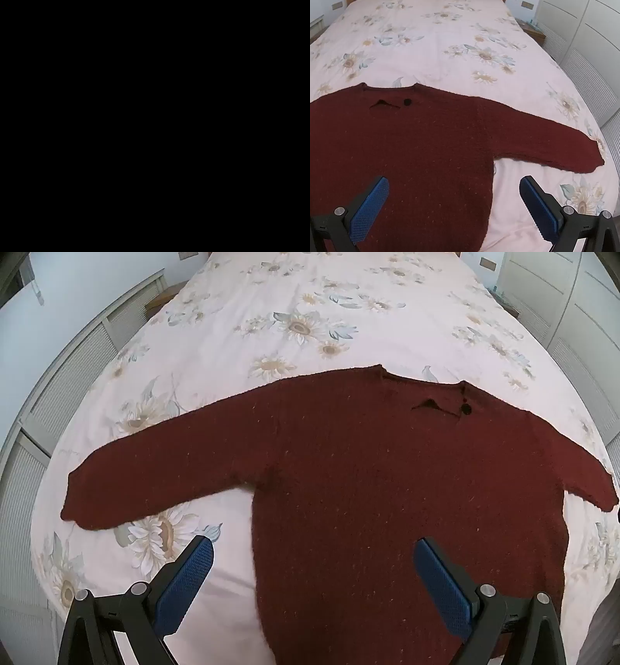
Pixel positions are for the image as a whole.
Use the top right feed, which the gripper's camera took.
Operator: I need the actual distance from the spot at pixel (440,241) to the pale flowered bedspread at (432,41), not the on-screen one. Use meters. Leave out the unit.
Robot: 0.722
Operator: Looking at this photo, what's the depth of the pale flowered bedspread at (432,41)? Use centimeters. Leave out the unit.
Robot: 62.6
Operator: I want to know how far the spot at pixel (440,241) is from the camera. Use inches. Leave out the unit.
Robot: 8.5
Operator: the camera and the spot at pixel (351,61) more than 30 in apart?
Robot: no
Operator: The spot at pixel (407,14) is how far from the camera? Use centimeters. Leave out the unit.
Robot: 85.6
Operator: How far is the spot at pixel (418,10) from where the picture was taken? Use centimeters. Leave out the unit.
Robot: 91.1
